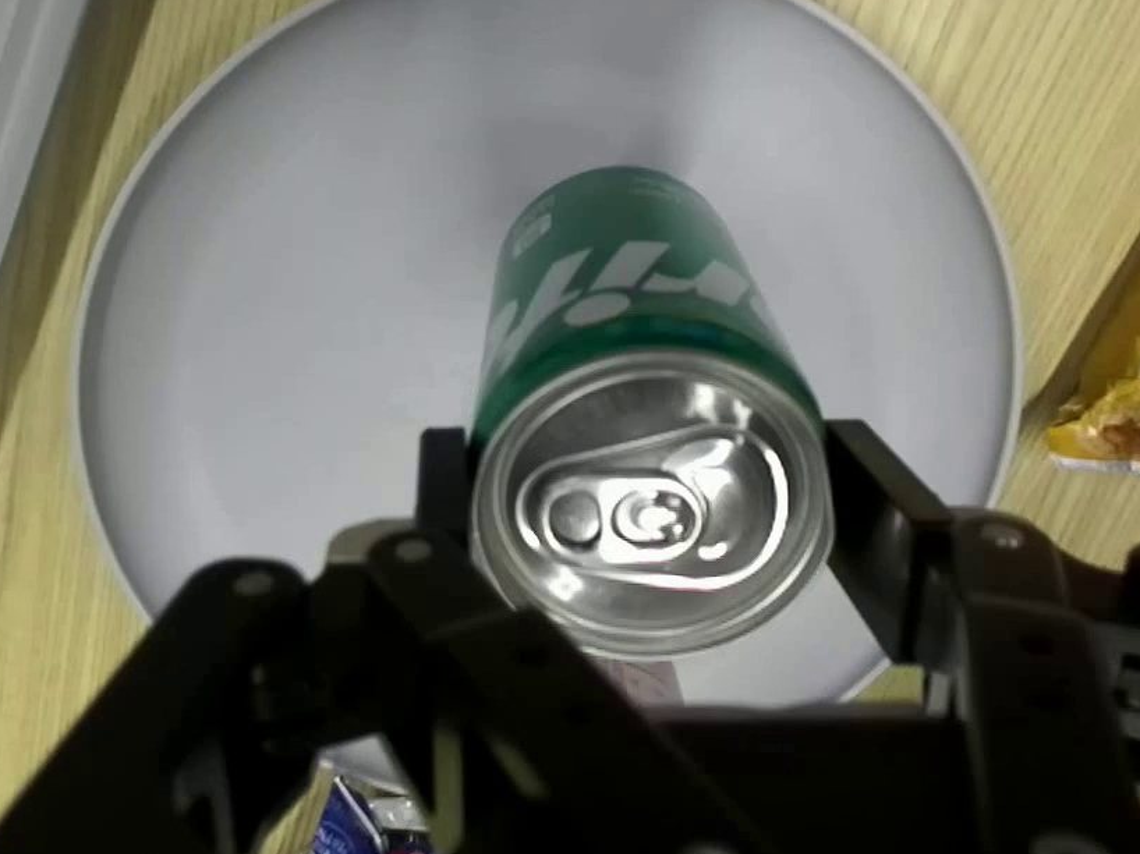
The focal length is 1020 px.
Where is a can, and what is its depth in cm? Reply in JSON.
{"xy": [650, 477], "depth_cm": 14.9}
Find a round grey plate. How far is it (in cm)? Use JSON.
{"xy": [507, 66], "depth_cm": 26.2}
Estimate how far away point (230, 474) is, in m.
0.303
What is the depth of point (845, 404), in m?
0.298
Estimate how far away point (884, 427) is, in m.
0.299
